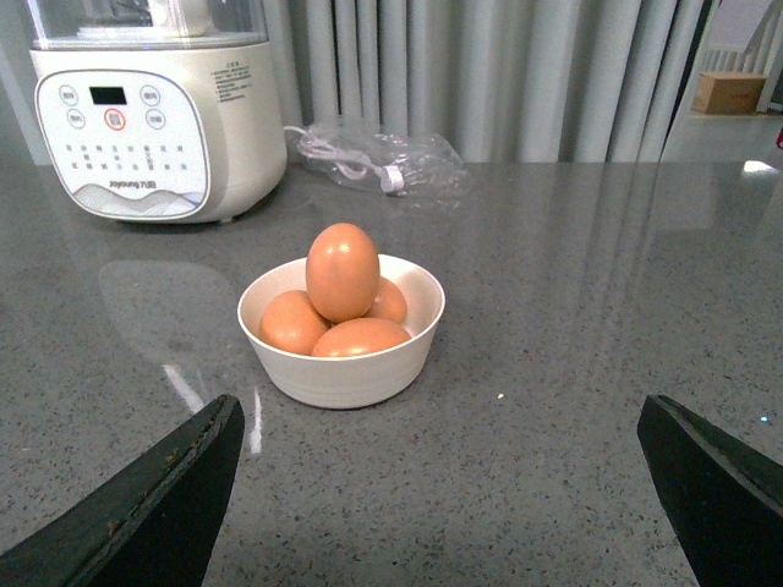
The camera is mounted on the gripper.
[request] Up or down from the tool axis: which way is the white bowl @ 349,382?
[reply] Down.
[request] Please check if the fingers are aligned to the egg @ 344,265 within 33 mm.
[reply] No.
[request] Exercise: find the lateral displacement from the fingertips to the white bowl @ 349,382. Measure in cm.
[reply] 3.0 cm to the left.
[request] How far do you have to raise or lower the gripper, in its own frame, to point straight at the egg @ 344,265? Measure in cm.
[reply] 4.5 cm down.
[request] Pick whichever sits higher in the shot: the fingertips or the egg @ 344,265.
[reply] The egg @ 344,265.
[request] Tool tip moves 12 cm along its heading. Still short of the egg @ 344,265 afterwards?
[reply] Yes.
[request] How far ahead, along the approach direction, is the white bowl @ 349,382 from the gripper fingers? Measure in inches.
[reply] 4.6 in.
